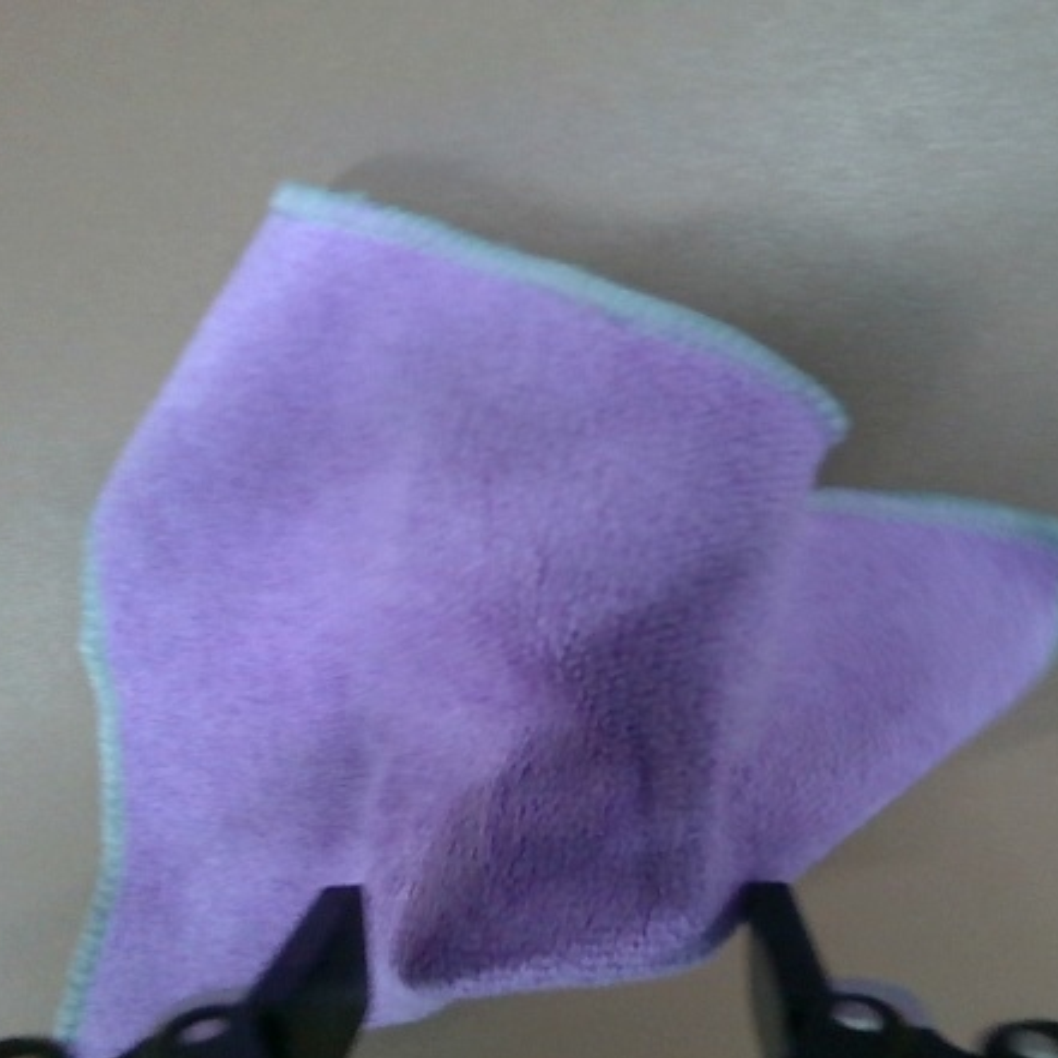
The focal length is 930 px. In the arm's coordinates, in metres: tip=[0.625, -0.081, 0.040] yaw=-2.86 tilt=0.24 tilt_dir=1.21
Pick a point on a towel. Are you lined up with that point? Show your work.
Towel: pixel (519, 651)
Spot straight below the gripper: (558, 917)
Gap right in the picture ≈ -0.007 m
Gap up in the picture ≈ 0.049 m
Picture right, in the arm's axes = (cos(yaw), sin(yaw)) = (cos(-2.86), sin(-2.86)) = (-0.961, -0.278)
Picture up, in the arm's axes = (-sin(yaw), cos(yaw)) = (0.278, -0.961)
Move = gap right * picture right + gap up * picture up = -0.007 * (-0.961, -0.278) + 0.049 * (0.278, -0.961) = (0.020, -0.045) m
Goal = tip + move = (0.625, -0.081) + (0.020, -0.045) = (0.645, -0.126) m
Length of the move = sqrt(0.020^2 + (-0.045)^2) = 0.049 m
Lined up (within 0.02 m)? 0.049 >= 0.02, so no
